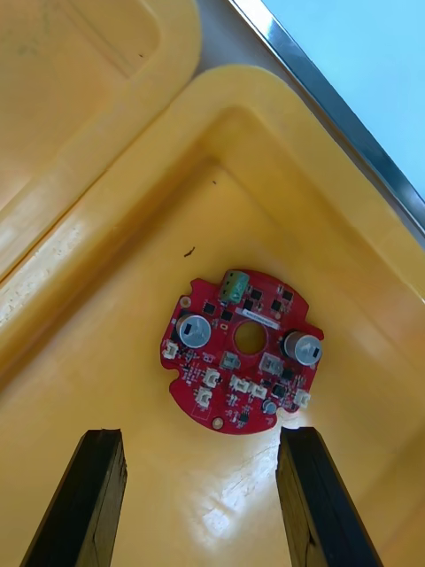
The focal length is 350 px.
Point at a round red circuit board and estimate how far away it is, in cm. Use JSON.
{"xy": [242, 350], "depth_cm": 19.8}
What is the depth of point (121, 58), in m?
0.17
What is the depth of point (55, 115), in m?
0.17
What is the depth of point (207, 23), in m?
0.18
